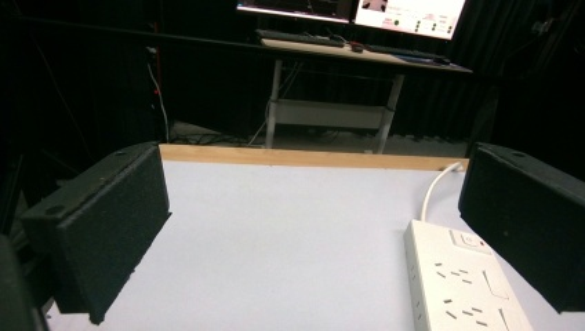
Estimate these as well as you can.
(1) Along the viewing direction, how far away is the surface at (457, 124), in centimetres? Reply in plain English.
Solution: The surface at (457, 124) sits 277.5 centimetres from the camera.
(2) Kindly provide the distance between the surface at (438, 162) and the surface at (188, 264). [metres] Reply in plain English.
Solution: The Euclidean distance from the surface at (438, 162) to the surface at (188, 264) measures 0.525 metres.
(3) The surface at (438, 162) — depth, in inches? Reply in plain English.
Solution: In camera coordinates, the surface at (438, 162) has a depth of 24.1 inches.
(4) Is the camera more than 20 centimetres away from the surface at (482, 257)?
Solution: Yes
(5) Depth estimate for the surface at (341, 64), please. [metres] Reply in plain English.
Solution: The camera is separated from the surface at (341, 64) by 1.284 metres.
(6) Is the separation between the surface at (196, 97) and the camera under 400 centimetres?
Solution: Yes
